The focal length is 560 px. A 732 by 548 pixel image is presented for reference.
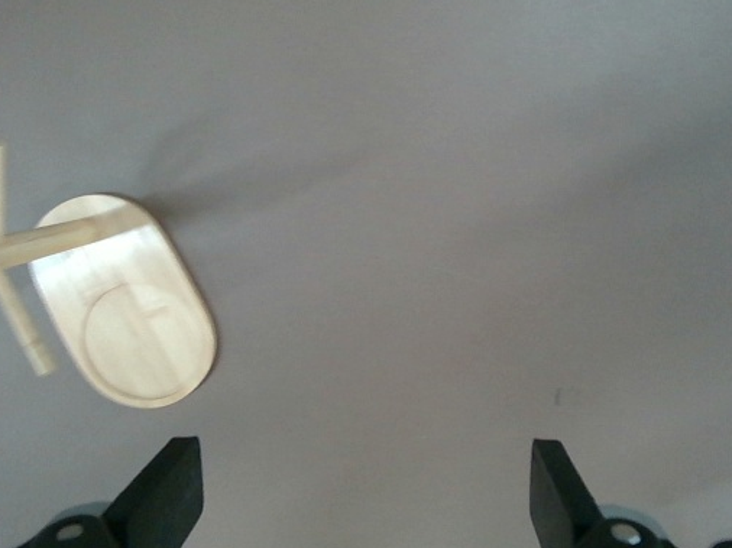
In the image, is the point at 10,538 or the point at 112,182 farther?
the point at 10,538

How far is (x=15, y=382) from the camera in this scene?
0.585 meters

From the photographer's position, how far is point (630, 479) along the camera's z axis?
60.0 centimetres

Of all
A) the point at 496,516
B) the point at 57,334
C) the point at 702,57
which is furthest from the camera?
the point at 496,516

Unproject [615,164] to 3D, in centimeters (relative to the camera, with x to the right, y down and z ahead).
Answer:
(24.3, -10.7, 52.9)

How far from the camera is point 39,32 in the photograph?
0.513 meters

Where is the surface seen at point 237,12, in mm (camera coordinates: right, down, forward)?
(-115, -237, 507)

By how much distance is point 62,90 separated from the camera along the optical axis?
0.524 m

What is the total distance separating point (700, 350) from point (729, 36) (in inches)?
12.33

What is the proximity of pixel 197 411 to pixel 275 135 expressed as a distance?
11.47 inches

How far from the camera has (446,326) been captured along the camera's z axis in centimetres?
56.6

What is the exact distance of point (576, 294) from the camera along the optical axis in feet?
1.827

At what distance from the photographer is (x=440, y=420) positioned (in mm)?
588

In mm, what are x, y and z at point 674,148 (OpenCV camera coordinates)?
(302, -123, 525)

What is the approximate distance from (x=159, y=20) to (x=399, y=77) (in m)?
0.222

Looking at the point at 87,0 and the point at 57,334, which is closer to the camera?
the point at 87,0

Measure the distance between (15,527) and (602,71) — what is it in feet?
2.489

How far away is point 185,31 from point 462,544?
59.6cm

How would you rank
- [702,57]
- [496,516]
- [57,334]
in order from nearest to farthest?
[702,57], [57,334], [496,516]

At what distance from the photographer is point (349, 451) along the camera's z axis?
1.958 feet

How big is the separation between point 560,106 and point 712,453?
16.28 inches

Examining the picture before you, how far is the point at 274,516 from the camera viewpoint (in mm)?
614

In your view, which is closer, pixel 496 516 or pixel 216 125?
pixel 216 125
